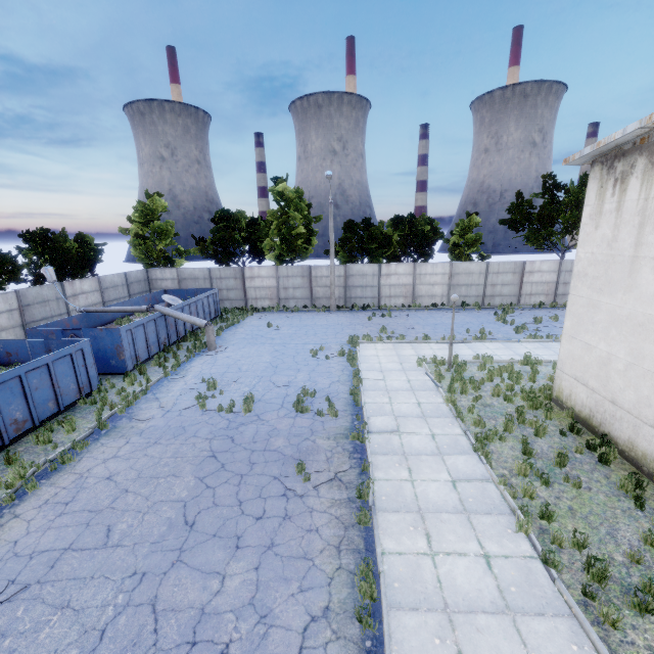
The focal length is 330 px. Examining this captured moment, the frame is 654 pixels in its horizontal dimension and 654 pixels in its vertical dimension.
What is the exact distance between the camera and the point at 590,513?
281 inches

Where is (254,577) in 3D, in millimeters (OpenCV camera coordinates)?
(-1316, 4582, 5973)

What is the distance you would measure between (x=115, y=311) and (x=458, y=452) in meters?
18.1

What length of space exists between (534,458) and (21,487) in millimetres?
13478

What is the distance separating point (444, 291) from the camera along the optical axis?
90.5 ft

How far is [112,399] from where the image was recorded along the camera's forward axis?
1297 cm

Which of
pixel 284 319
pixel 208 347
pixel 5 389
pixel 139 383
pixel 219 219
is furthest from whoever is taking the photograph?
pixel 219 219

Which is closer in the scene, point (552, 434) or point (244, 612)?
point (244, 612)

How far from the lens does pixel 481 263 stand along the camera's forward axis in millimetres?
26656

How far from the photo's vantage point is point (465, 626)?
5.14 m

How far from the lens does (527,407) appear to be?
11.4m

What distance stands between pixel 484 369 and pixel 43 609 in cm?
1524

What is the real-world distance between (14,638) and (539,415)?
13.6m

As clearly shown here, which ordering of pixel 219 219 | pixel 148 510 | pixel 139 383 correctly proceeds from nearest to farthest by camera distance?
pixel 148 510, pixel 139 383, pixel 219 219

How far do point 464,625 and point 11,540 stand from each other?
8.96m

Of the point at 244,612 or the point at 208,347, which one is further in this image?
the point at 208,347

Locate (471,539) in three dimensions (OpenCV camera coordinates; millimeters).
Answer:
(2926, 4291, 6617)

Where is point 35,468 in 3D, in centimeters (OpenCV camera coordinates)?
(-792, 384, 888)

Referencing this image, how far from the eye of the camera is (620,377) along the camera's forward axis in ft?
29.1

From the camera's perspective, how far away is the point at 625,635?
499 cm

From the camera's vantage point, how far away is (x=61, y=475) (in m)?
8.74

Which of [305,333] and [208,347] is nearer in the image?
[208,347]

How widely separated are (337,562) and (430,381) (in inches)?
350
